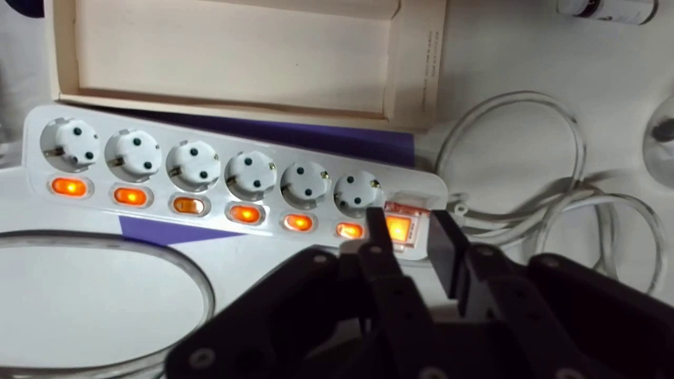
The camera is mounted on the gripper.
how far away is the dimmer switch @ (187,205) from the camera in this shot
I need it in centimetres. Use a full sentence.

The camera's distance to the dimmer switch @ (187,205) comes out to 29.2 cm.

Is the point at (631,139) nearer the camera than the point at (175,69), or is it the reverse? Use a full sentence.

Comparing the point at (631,139) with the point at (175,69), the nearer to the camera is the point at (175,69).

How far into the scene is the large orange switch @ (399,228), counting from the camera in centimetres? Use a full sentence.

Looking through the camera, the large orange switch @ (399,228) is about 31.8 cm away.

Please tell me the depth of the adapter @ (224,152) as seen from the camera. I need it in centimetres. Use a full sentence.

The distance between the lens and the adapter @ (224,152) is 28.6 cm.

Taking 17 cm as the threshold, is the point at (99,242) beyond it from the camera? Return a boolean.

True

how far between the point at (476,168) and the large orange switch @ (399,228)
I need it in centimetres. Reply in plain English.

Straight-line distance, the point at (476,168) to the large orange switch @ (399,228): 10.1 cm.

The point at (656,276) or the point at (281,279), which one's closer? Use a full sentence.

The nearer to the camera, of the point at (281,279) and the point at (656,276), is the point at (281,279).

Find the distance between the point at (476,168) and the camera. I need it in centimetres. Use a full sentence.

Seen from the camera, the point at (476,168) lies at a depth of 35.8 cm.

